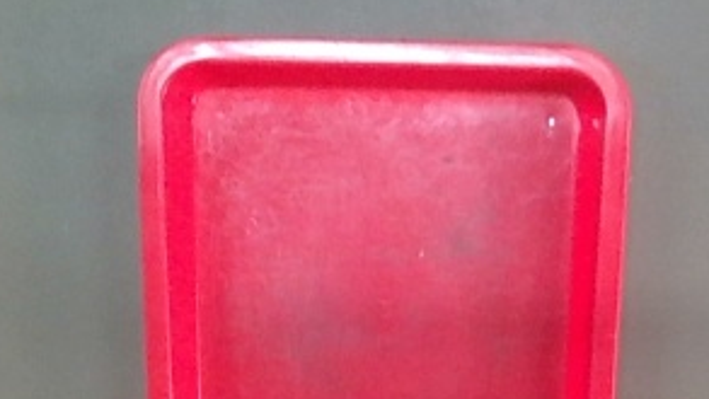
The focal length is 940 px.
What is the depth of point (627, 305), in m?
0.549
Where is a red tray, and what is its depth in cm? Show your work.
Pixel: (383, 223)
Opposite edges: (146, 326), (615, 335)
Apparent size = sqrt((615 - 146)**2 + (335 - 326)**2) = 469 px
Real size ~ 26.3 cm
Depth = focal length * real size / apparent size = 940 * 26.3 / 469 = 52.7 cm
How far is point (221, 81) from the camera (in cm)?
51.7
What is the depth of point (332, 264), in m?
0.543
